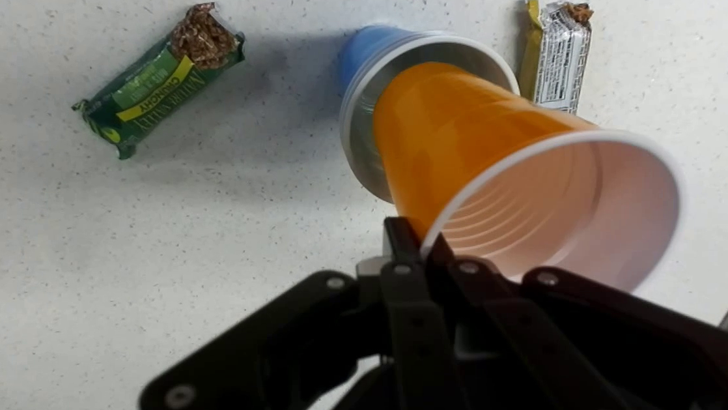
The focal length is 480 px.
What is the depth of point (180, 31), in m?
0.311
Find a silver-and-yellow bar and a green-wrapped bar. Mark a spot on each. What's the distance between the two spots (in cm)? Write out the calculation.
Silver-and-yellow bar: pixel (558, 63), depth ≈ 34.2 cm
Green-wrapped bar: pixel (156, 88), depth ≈ 32.2 cm
Difference across the image ≈ 28.1 cm
Depth difference = 34.2 − 32.2 = 2.0 cm
Distance = √(difference across the image² + depth difference²) = √(28.1² + 2.0²) = 28.2 cm
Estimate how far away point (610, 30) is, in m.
0.359
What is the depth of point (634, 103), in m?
0.391
